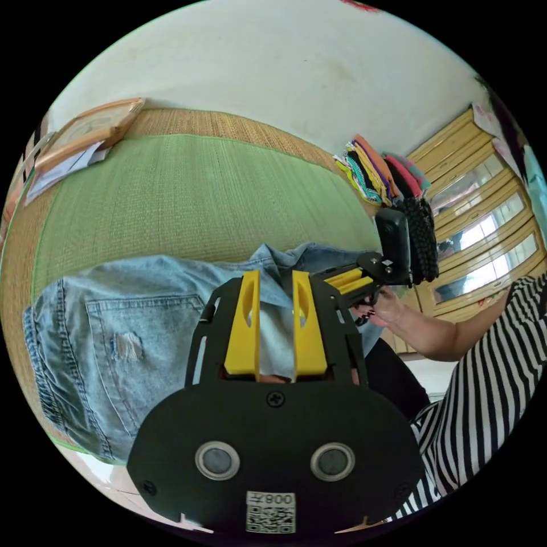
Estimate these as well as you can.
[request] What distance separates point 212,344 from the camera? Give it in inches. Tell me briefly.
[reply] The camera is separated from point 212,344 by 2.8 in.
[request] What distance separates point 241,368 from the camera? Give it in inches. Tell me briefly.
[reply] The camera is separated from point 241,368 by 2.4 in.
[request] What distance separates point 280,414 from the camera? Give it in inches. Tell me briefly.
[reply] The camera is separated from point 280,414 by 1.7 in.
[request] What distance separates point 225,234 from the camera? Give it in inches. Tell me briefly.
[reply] The camera is separated from point 225,234 by 11.8 in.
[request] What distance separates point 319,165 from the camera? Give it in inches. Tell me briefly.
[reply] The camera is separated from point 319,165 by 26.2 in.
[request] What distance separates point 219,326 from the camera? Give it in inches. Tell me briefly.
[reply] The camera is separated from point 219,326 by 3.1 in.
